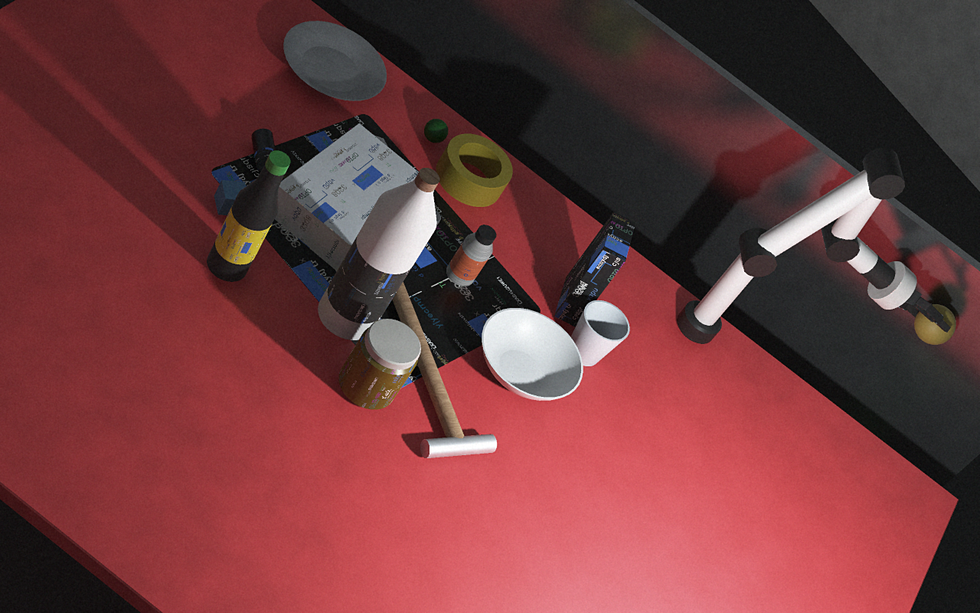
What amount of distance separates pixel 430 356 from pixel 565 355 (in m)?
0.231

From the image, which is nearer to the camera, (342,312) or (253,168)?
(342,312)

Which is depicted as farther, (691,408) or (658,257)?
(658,257)

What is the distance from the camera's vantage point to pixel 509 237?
273.6cm

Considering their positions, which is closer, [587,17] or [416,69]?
[587,17]

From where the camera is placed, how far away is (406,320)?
2497mm

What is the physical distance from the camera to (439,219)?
257.1cm

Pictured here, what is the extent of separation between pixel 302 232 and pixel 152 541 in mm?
590

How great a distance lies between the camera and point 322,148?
8.787 ft

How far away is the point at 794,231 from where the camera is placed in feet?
8.518

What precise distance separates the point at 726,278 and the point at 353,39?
0.740 metres

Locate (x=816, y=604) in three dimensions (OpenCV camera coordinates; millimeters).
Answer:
(484, 441, 2525)

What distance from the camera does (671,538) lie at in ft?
8.148

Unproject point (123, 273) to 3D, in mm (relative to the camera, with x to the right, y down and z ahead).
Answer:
(-506, -46, 2355)

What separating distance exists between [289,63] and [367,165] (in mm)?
253

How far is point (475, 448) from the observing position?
2.401 m

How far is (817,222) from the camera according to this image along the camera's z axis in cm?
257.8
